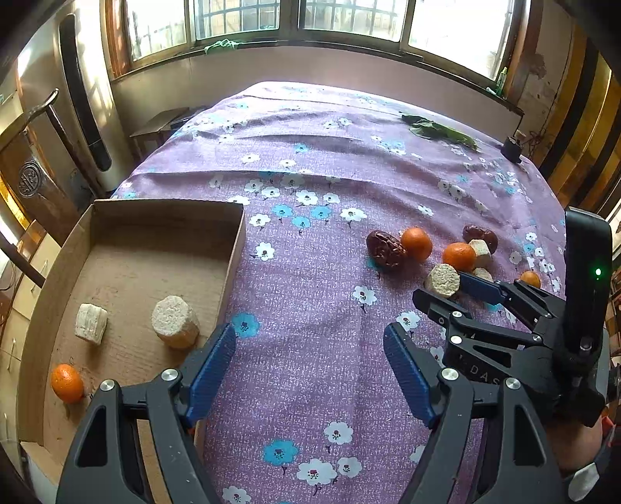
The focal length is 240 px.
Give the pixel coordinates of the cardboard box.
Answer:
(233, 248)

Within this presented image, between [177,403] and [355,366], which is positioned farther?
[355,366]

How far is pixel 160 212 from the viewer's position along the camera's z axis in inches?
8.06

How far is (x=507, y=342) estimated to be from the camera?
0.341 ft

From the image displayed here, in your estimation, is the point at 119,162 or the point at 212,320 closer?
the point at 212,320

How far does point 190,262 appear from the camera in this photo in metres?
0.200

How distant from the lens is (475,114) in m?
0.883

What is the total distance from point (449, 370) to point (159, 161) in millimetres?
414

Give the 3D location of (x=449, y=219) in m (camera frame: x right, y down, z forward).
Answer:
(0.175, -0.053, 0.261)

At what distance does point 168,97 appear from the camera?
1.103 metres

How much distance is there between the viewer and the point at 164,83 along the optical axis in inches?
39.98

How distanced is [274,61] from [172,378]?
140.5 centimetres

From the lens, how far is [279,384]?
0.512 feet

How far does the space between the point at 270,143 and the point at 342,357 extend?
318 mm

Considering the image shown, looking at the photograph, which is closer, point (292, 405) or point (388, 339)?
point (388, 339)

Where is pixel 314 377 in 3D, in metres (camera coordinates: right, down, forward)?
(0.003, 0.085, 0.160)

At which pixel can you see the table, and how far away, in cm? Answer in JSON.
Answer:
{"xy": [311, 271], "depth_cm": 21.2}

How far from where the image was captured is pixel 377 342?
178 millimetres

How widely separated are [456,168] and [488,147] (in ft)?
0.898
